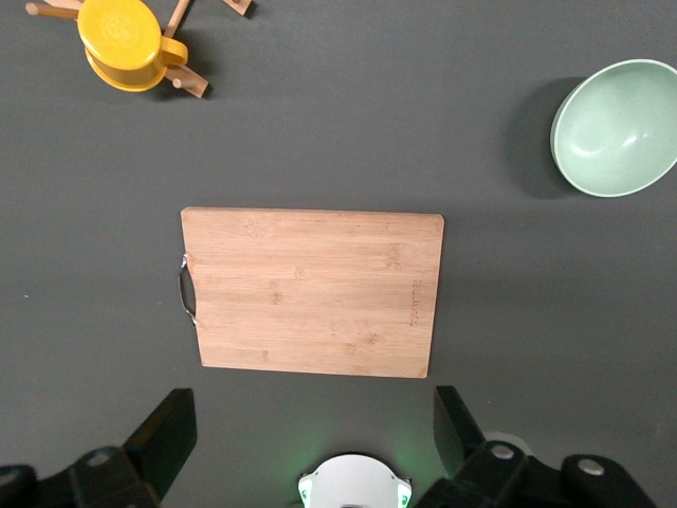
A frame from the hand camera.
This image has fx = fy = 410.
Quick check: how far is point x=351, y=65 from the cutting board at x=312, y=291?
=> distance from point x=351, y=65 to the cutting board at x=312, y=291 is roughly 11.0 in
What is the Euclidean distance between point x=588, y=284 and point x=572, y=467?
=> Straight-line distance, point x=588, y=284 to point x=572, y=467: 19.9 in.
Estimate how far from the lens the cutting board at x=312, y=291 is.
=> The estimated depth of the cutting board at x=312, y=291 from the camera is 21.6 in.
